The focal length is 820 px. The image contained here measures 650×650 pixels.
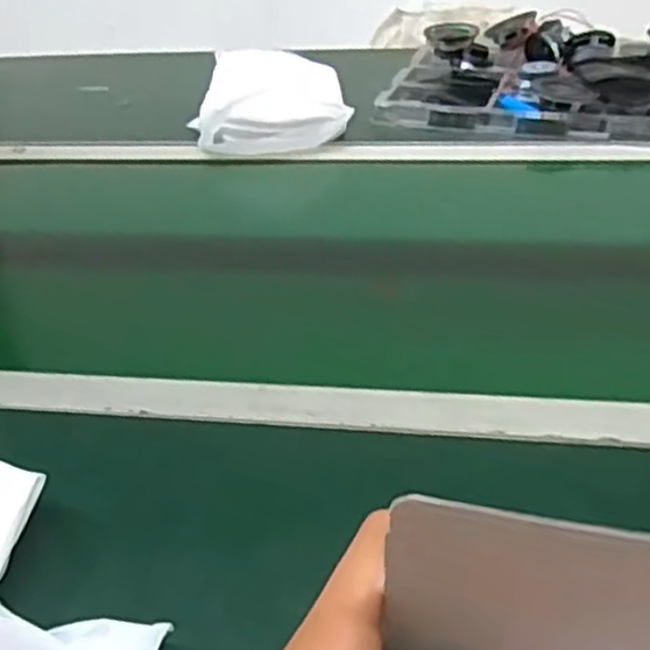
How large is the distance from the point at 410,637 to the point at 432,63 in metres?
1.027

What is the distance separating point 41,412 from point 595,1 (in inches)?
96.89

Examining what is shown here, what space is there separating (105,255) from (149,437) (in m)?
0.520

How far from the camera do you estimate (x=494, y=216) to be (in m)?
0.995

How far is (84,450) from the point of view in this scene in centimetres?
52.5

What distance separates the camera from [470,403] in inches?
21.96

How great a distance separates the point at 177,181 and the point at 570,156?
0.470m

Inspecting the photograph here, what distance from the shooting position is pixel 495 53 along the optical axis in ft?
3.794

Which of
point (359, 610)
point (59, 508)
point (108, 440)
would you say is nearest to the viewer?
point (359, 610)

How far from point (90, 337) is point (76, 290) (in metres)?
0.070

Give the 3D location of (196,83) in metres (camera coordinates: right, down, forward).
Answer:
(-0.184, -0.338, 1.151)

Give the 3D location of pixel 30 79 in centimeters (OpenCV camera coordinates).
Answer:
(-43.2, -35.6, 118.1)

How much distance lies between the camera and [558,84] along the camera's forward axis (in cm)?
99.1

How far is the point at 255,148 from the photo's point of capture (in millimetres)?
932

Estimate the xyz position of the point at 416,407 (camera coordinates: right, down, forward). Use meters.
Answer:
(0.060, 0.056, 0.553)

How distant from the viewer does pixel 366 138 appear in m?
0.978

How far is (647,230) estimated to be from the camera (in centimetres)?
93.8

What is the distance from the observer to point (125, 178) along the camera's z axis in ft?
3.380

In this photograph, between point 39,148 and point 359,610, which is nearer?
point 359,610

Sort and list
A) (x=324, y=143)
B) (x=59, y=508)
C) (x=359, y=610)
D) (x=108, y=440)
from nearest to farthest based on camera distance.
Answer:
(x=359, y=610) → (x=59, y=508) → (x=108, y=440) → (x=324, y=143)

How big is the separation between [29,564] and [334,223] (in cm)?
66.3

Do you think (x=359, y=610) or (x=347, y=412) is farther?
(x=347, y=412)
